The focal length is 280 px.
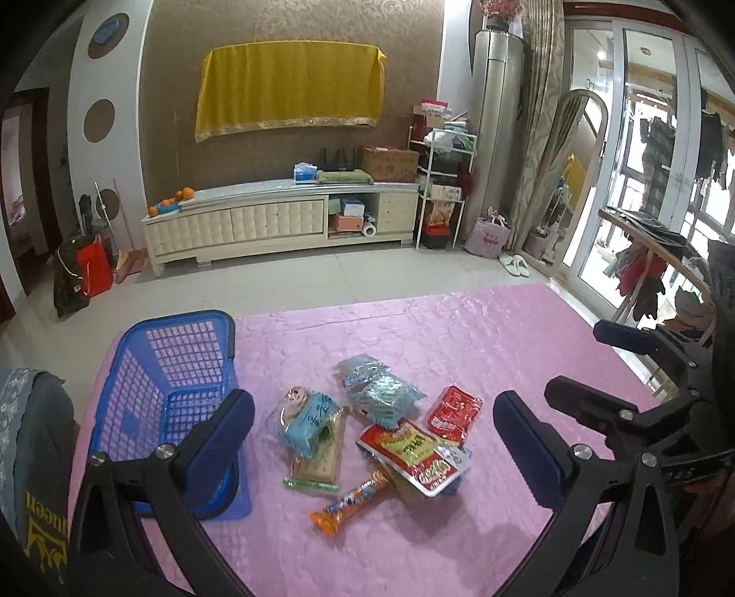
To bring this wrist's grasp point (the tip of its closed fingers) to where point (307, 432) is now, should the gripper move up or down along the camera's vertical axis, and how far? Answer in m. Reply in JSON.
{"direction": "down", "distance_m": 0.107}

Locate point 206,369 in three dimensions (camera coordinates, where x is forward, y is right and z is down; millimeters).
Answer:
(362, -248, 91)

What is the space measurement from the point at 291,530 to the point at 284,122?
1819 millimetres

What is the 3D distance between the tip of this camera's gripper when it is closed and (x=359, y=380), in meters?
0.263

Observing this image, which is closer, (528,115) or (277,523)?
(277,523)

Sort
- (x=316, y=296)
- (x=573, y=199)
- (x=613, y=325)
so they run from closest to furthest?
(x=613, y=325)
(x=316, y=296)
(x=573, y=199)

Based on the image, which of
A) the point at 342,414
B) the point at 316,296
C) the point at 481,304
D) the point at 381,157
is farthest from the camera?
the point at 381,157

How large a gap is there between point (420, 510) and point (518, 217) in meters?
2.098

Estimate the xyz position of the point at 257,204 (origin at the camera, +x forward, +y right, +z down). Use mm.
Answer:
(1375, -621, -568)

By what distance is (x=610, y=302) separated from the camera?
56.31 inches

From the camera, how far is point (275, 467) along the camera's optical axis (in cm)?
29.6

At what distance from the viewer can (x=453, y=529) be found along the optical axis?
0.244 m

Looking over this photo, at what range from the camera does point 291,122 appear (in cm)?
137.7

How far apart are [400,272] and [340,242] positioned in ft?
1.386

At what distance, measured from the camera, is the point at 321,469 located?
29.1 centimetres

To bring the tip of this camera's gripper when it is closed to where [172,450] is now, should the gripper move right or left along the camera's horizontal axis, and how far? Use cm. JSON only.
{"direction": "left", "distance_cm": 6.1}

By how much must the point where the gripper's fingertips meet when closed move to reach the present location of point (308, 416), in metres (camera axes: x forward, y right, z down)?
(0.182, -0.075, 0.094)

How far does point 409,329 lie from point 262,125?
1556 millimetres

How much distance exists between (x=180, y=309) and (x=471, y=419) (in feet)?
4.435

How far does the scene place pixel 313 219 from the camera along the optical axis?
5.100 ft

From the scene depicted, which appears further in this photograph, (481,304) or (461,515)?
(481,304)

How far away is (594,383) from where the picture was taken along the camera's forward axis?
435 mm

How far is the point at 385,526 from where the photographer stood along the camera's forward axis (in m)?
0.249

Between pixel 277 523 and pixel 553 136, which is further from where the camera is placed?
pixel 553 136

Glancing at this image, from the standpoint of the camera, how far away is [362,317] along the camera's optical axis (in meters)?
0.549

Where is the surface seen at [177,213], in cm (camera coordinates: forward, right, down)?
(121.4, -106.7, -52.4)

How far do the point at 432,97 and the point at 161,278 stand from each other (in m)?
2.180
